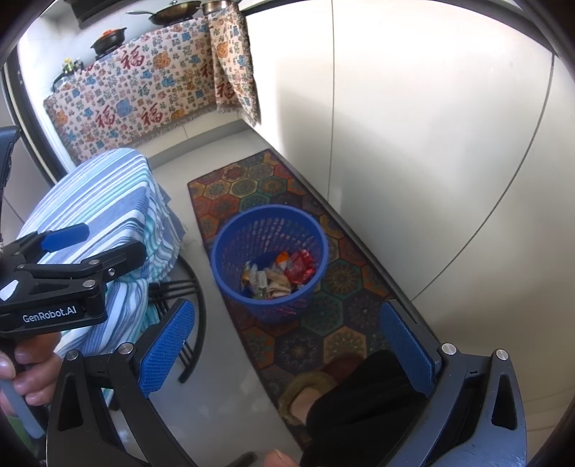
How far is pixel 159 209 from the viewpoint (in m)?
0.442

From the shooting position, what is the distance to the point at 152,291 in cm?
40.3

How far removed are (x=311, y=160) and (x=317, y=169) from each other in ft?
0.125

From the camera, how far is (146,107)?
803 mm

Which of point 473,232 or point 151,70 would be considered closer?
point 473,232

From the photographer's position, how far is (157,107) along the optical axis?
836mm

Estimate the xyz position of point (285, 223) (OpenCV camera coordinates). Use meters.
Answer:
(0.002, -0.034, 0.528)

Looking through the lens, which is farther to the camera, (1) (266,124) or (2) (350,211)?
(1) (266,124)

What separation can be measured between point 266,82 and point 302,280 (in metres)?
0.685

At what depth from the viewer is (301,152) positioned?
0.702 meters

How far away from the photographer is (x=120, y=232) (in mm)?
249

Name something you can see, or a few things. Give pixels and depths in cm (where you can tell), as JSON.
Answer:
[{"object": "patterned rug", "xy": [272, 187], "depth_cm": 91.6}, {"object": "dark trouser leg", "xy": [363, 406]}]

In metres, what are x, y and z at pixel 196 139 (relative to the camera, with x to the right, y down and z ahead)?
(-0.512, -0.569, 1.110)

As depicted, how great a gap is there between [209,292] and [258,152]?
29.15 inches

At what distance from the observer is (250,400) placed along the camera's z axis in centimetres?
48.6

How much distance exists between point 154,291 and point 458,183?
0.597 metres

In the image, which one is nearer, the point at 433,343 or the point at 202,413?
the point at 433,343

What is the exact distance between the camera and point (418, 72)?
0.205 metres
